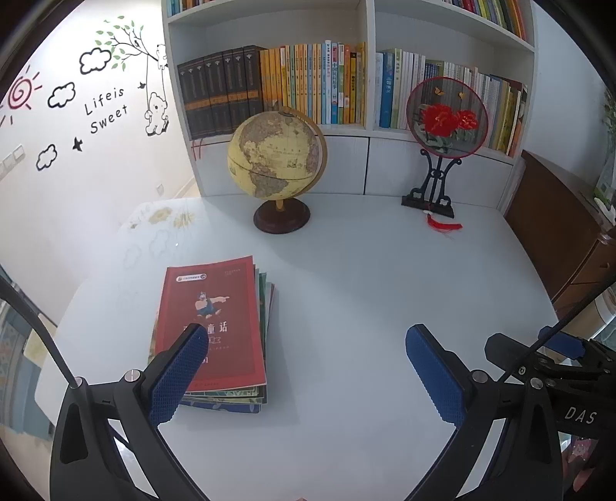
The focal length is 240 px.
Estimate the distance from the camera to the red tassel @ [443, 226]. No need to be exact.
approximately 0.50 m
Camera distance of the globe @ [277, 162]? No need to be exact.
approximately 0.37 m
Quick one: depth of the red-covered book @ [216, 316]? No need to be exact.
approximately 0.31 m
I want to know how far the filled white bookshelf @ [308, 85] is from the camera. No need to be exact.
approximately 0.45 m
